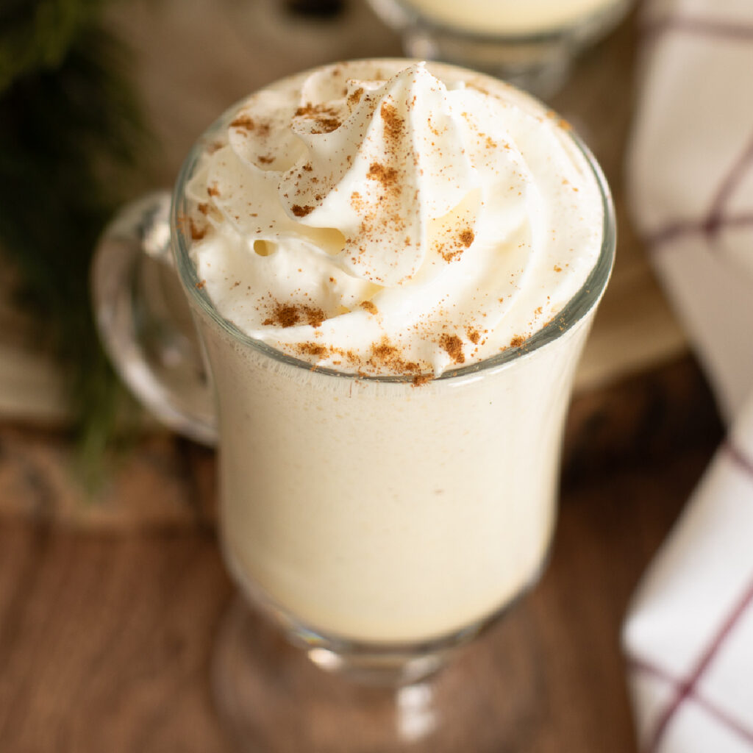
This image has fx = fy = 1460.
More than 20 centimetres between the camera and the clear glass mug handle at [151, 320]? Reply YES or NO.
YES
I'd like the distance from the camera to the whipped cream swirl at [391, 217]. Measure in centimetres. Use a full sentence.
The distance from the camera to the whipped cream swirl at [391, 217] is 22.5 centimetres.
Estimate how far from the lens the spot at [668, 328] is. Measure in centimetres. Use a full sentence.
From where the picture was taken, the spot at [668, 328] is about 35.0 centimetres away.
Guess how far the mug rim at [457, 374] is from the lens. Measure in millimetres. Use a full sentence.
From the viewpoint of this photo, the mug rim at [457, 374] is 220 millimetres away.
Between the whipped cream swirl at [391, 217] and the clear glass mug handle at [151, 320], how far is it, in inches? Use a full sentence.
Between the clear glass mug handle at [151, 320] and the whipped cream swirl at [391, 217], the distance is 4.9 inches.
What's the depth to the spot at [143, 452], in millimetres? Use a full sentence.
Relative to the camera, the spot at [143, 452] sits at a depth of 352 millimetres.
